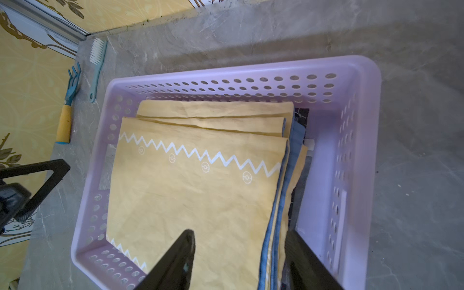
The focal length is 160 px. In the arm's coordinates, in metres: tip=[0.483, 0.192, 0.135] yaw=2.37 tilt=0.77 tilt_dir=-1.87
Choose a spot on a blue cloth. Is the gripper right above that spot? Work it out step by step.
Blue cloth: pixel (281, 201)
Where the gripper would land: (261, 219)
Offset right in the image: about 0.018 m
Offset up in the image: about 0.015 m
Image right, in the arm's axes = (cos(yaw), sin(yaw)) = (cos(2.37), sin(2.37)) = (-0.717, 0.697)
Image up, in the arm's axes = (-sin(yaw), cos(yaw)) = (-0.697, -0.717)
Move = offset right * image right + offset up * image up = 0.018 * (-0.717, 0.697) + 0.015 * (-0.697, -0.717) = (-0.023, 0.002) m
New position = tip + move = (0.483, 0.192) + (-0.023, 0.002) = (0.460, 0.194) m
Distance to move = sqrt((-0.023)^2 + 0.002^2) = 0.023 m
Lined up (within 0.02 m)? 0.023 >= 0.02, so no
